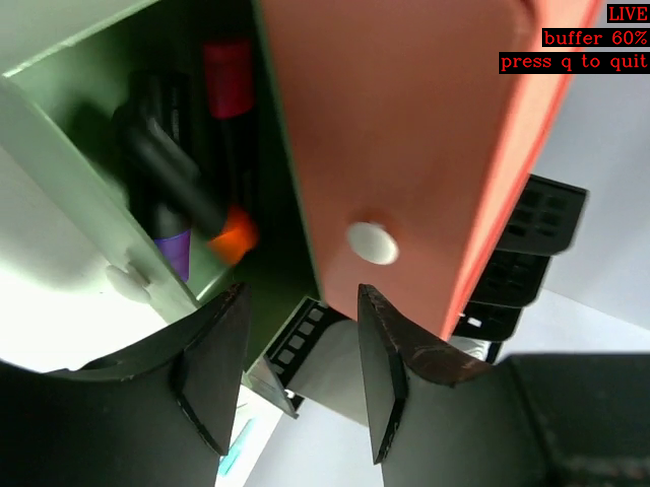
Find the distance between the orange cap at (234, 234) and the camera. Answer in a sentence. The camera's distance to the orange cap at (234, 234) comes out to 21.1 centimetres.
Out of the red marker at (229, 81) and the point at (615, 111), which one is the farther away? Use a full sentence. When the red marker at (229, 81) and the point at (615, 111) are compared by camera distance, the farther is the point at (615, 111).
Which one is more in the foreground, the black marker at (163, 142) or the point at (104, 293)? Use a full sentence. Between the black marker at (163, 142) and the point at (104, 293), the lens is nearest to the black marker at (163, 142).
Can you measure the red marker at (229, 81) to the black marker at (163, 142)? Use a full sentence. distance from the red marker at (229, 81) to the black marker at (163, 142) is roughly 4.3 centimetres
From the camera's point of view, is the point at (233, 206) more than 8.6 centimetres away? Yes.
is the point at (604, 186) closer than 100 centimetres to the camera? Yes.
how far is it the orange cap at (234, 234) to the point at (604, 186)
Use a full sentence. The 3D distance between the orange cap at (234, 234) and the point at (604, 186) comes to 45.4 centimetres.
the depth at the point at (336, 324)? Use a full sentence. The range from the camera to the point at (336, 324) is 47.6 centimetres.
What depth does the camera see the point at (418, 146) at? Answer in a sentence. The camera's distance to the point at (418, 146) comes out to 11.2 centimetres.
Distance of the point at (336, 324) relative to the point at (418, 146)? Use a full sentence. The real-world distance between the point at (418, 146) and the point at (336, 324) is approximately 38.3 centimetres.
